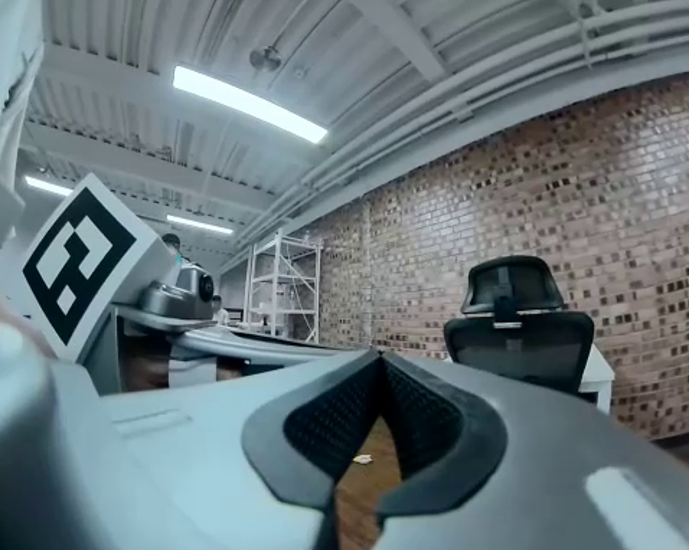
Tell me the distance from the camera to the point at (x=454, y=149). About 1.51 m
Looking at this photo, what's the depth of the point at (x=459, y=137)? About 1.48 m
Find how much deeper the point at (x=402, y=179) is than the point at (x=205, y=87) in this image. About 0.92 m
